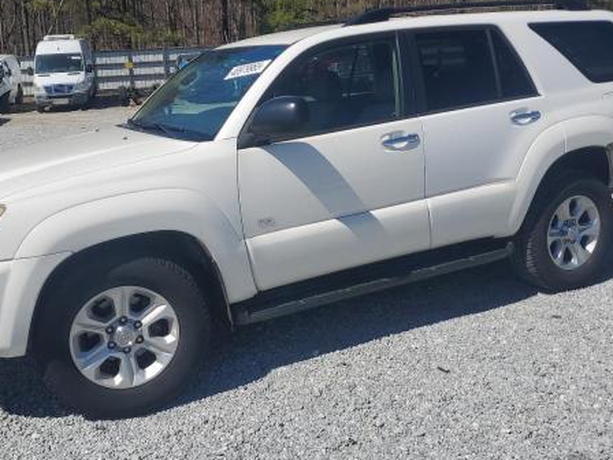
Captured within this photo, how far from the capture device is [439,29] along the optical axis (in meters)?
4.49

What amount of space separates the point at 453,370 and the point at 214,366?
1321 millimetres

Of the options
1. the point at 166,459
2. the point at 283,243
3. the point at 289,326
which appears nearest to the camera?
the point at 166,459

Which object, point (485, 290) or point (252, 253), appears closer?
point (252, 253)

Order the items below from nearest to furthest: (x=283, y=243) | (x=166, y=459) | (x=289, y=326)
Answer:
(x=166, y=459) < (x=283, y=243) < (x=289, y=326)

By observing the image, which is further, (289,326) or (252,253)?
(289,326)

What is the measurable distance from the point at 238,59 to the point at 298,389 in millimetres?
1957

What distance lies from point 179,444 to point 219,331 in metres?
1.20

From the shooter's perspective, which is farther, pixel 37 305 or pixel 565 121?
pixel 565 121

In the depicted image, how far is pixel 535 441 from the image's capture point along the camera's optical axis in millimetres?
3291

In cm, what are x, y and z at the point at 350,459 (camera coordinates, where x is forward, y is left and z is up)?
(320, -19, -99)

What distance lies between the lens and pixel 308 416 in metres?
3.57

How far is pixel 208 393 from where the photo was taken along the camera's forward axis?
12.6 feet

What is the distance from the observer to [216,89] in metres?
4.23

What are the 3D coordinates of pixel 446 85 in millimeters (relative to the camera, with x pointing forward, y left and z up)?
(4455, -844, 871)

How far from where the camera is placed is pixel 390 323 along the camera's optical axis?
4.63m

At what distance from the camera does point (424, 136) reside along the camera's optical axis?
425 cm

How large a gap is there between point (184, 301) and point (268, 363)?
2.53 ft

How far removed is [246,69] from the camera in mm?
4122

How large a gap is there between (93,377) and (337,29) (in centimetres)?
235

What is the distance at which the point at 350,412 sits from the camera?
3.59 meters

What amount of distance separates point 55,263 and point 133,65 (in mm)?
26486

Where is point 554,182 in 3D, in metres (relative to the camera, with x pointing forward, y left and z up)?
(4.89, -1.63, 0.31)
